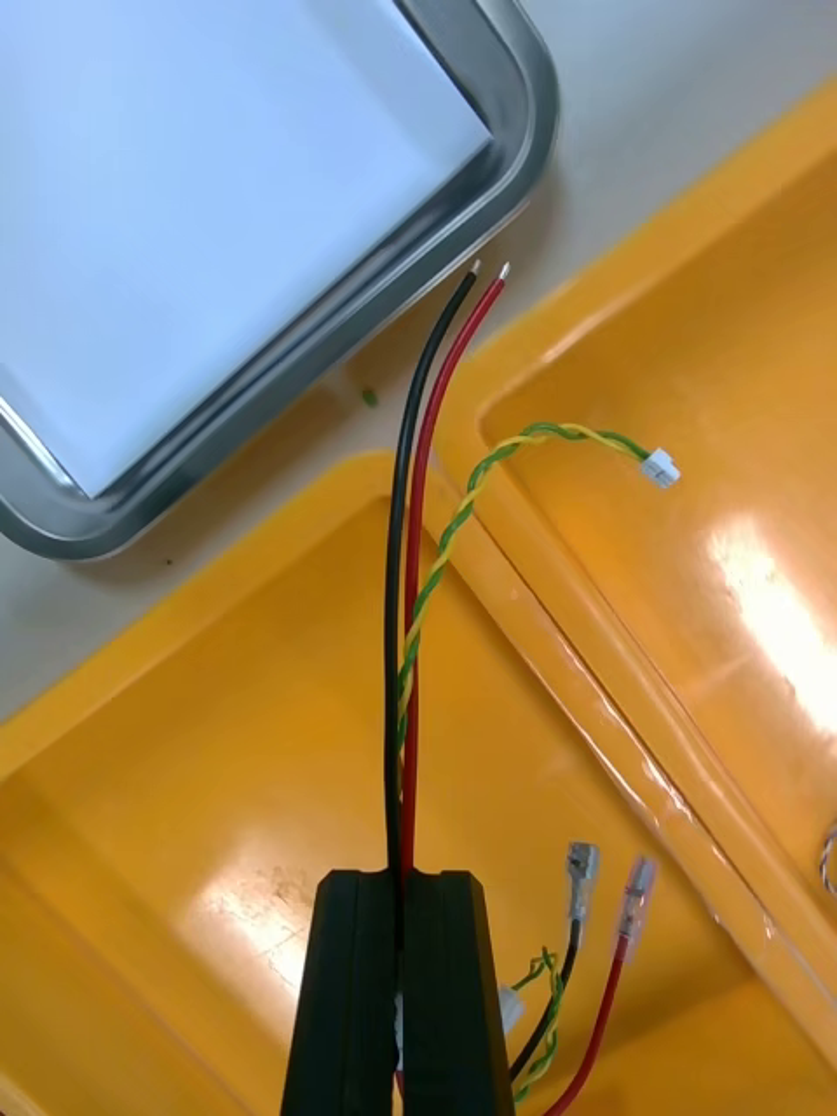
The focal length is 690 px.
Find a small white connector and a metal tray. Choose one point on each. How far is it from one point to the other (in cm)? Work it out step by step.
Small white connector: pixel (658, 466), depth ≈ 27.4 cm
Metal tray: pixel (497, 60), depth ≈ 22.6 cm
Difference across the image ≈ 14.7 cm
Depth difference = 27.4 - 22.6 = 4.8 cm
Total distance = √(difference across the image² + depth difference²) = √(14.7² + 4.8²) = 15.5 cm
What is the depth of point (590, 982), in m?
0.337
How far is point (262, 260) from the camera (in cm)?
26.2
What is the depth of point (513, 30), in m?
0.217
